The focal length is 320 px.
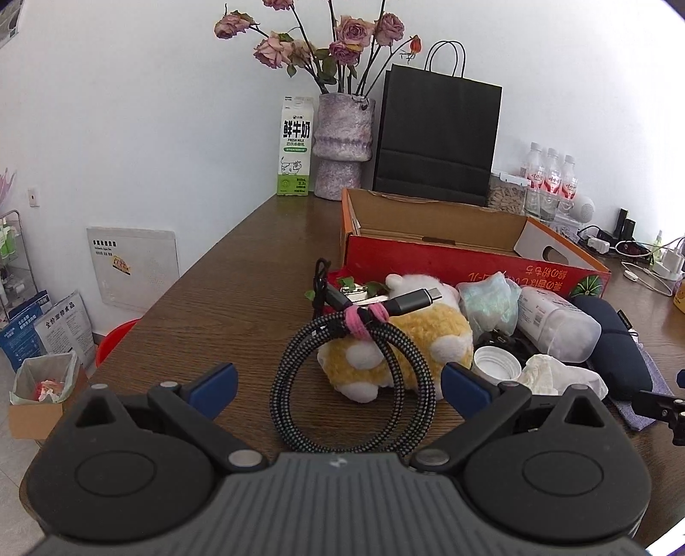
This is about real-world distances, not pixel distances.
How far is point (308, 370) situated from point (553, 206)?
2.194 feet

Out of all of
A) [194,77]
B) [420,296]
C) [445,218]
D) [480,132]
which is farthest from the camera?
[194,77]

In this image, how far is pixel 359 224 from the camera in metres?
0.49

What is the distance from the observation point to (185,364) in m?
0.21

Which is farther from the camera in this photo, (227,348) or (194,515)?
(227,348)

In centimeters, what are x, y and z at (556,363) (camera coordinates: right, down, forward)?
(16.6, 6.0, 20.0)

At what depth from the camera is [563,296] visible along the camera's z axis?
295 millimetres

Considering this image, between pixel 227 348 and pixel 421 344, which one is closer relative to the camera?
pixel 421 344

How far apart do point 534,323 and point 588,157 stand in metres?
0.79

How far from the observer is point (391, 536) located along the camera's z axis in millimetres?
38

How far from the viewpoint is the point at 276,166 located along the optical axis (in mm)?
766

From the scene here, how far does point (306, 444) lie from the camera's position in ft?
0.51

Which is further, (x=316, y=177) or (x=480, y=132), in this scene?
(x=316, y=177)

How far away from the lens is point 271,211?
0.57 metres

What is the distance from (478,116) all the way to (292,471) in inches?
28.37

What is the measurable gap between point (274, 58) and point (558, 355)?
607mm

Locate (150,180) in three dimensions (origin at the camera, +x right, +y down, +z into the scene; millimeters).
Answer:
(-566, -316, 800)

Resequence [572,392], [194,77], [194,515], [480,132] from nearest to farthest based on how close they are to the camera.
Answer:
[194,515]
[572,392]
[480,132]
[194,77]

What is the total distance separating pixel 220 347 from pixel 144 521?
20.8 centimetres

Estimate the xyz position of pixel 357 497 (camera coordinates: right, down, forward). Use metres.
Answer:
(0.003, 0.038, 0.048)

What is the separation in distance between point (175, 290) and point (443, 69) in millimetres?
736

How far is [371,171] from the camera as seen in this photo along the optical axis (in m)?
0.71

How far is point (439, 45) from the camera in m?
0.58
